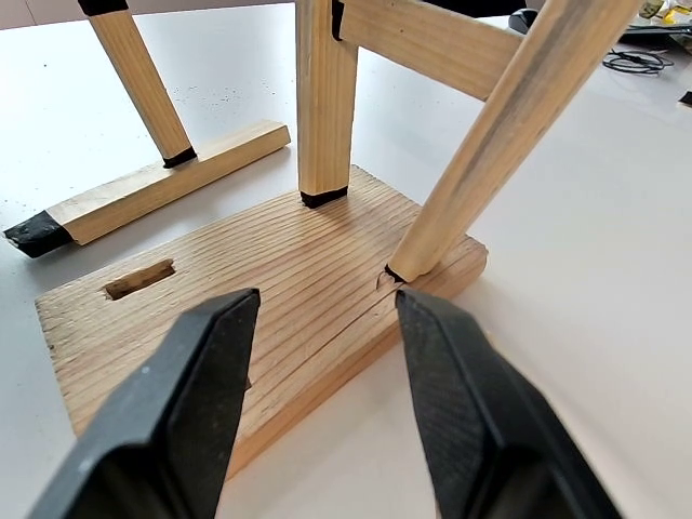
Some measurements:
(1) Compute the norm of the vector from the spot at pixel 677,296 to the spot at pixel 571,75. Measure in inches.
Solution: 8.0 inches
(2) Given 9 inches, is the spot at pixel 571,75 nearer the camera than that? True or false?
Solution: true
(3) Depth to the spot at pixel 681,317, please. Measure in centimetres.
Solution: 20.5 centimetres
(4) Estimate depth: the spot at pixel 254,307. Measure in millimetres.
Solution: 100 millimetres
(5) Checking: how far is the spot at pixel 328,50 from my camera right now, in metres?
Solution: 0.175 metres
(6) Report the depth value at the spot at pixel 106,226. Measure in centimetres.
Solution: 23.5 centimetres
